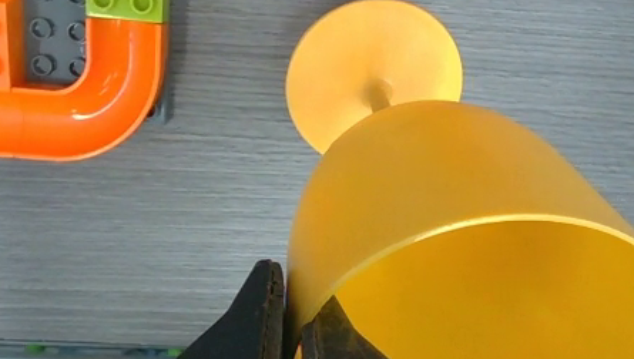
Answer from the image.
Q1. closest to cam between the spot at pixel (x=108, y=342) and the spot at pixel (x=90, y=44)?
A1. The spot at pixel (x=90, y=44).

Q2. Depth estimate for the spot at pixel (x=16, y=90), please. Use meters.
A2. 0.267 metres.

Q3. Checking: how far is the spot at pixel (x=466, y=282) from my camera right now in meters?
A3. 0.176 metres.

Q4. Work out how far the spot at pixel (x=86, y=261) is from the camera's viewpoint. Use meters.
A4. 0.320 metres.

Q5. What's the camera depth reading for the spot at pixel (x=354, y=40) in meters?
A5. 0.276 metres.

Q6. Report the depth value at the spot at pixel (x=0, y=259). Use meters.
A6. 0.317 metres.

